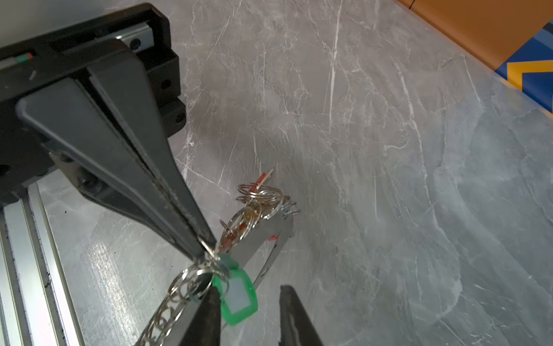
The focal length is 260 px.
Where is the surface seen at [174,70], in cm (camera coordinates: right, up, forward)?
(-5.7, 5.3, 13.4)

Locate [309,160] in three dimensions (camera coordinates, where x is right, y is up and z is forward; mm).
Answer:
(44, 18, 373)

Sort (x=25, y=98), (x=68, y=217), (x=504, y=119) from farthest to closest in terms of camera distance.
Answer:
(x=504, y=119)
(x=68, y=217)
(x=25, y=98)

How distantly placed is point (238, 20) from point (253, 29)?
0.117ft

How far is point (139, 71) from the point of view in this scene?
3.78 inches

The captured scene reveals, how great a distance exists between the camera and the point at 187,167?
1.131 feet

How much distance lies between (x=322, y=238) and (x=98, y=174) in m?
0.285

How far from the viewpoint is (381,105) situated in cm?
42.9

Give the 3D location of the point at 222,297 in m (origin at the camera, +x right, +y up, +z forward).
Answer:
(-0.024, -0.049, 0.112)

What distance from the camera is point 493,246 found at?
0.360 m

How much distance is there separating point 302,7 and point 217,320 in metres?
0.560

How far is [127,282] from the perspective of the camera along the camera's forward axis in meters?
0.284

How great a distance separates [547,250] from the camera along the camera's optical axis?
1.206 feet

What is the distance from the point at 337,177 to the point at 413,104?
19.1cm

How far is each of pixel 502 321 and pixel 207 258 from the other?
1.230 feet

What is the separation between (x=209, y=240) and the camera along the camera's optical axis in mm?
97

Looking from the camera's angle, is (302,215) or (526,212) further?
(526,212)

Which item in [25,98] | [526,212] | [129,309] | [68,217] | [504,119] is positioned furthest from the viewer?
[504,119]

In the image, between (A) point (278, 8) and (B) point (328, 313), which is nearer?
(B) point (328, 313)

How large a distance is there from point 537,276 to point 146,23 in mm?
476

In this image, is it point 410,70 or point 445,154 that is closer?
point 445,154

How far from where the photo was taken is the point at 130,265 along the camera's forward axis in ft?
0.954

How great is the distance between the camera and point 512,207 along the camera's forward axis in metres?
0.385
